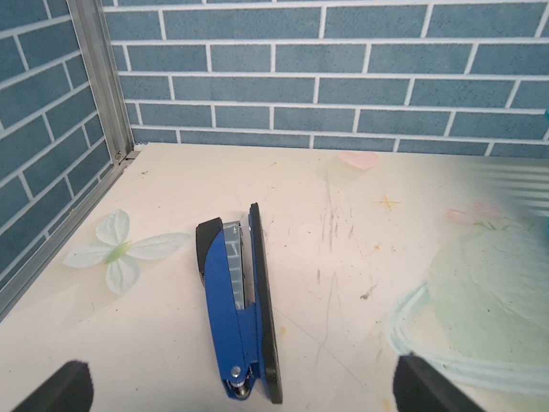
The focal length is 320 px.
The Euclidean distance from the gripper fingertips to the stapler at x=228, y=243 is 0.18 m.
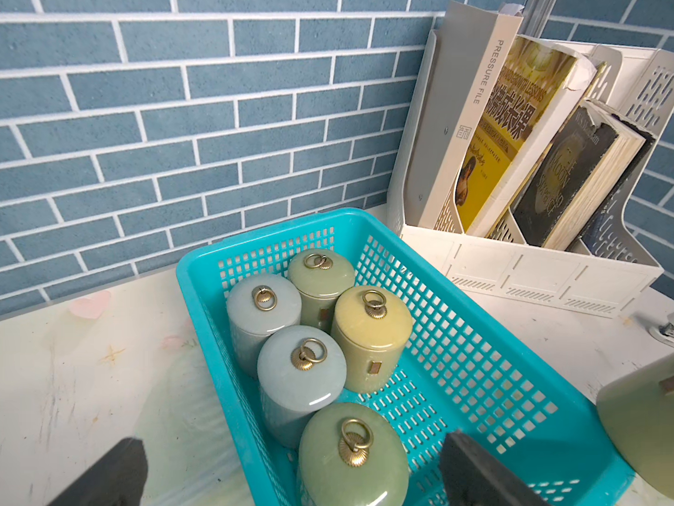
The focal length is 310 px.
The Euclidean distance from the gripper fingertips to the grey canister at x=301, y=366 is 0.18 m.
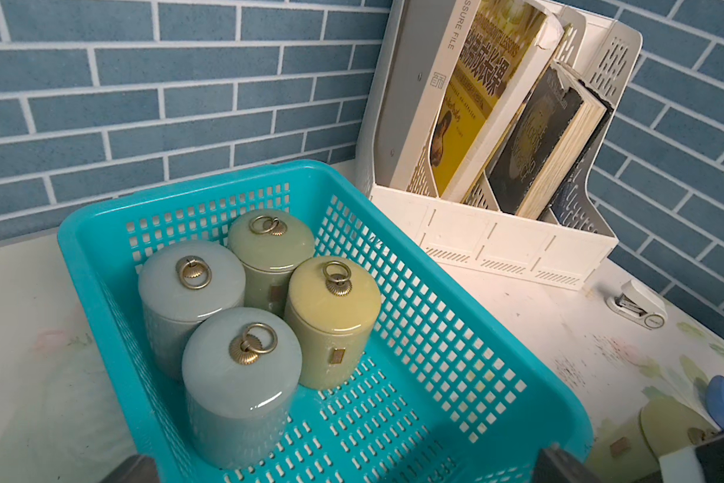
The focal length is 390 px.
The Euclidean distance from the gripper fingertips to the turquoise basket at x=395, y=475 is 0.27 m.
